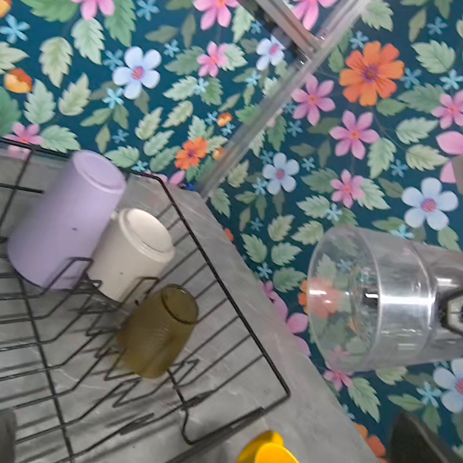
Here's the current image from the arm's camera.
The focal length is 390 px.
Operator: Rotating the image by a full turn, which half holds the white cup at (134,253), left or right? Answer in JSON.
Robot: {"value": "left"}
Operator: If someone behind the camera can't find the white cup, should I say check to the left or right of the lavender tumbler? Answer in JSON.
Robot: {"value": "right"}
